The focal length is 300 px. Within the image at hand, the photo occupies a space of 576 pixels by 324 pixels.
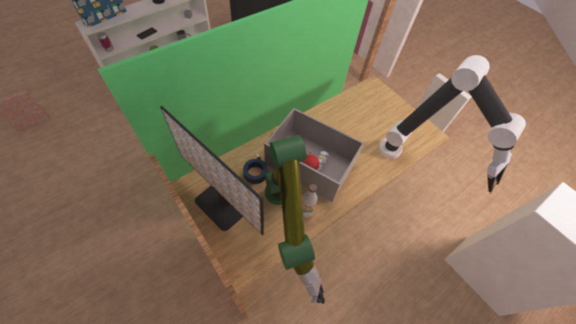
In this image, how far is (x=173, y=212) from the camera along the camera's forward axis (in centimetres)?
220.0

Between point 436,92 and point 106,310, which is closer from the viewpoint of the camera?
point 436,92

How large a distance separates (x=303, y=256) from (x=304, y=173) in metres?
0.448

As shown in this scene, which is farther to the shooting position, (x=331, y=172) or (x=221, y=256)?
(x=331, y=172)

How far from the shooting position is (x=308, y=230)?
1.325 m

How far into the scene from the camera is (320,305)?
1925 mm

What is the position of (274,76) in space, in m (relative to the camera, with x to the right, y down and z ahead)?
(-0.073, -0.472, 1.658)

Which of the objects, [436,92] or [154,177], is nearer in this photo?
[436,92]

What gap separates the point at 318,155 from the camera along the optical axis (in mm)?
1491

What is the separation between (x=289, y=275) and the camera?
2.013 m

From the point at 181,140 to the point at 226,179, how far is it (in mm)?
270

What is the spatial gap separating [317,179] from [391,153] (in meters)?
0.466

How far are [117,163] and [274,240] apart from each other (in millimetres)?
1727

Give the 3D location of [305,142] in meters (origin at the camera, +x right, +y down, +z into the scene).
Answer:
(0.089, -0.103, 1.578)

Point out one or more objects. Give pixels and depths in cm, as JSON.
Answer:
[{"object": "bottle", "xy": [309, 200], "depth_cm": 123.0}, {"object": "monitor", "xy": [218, 181], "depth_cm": 114.1}]

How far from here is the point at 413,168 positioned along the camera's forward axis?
2.536 metres

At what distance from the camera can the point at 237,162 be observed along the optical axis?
1491 mm

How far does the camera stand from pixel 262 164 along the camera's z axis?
4.715ft
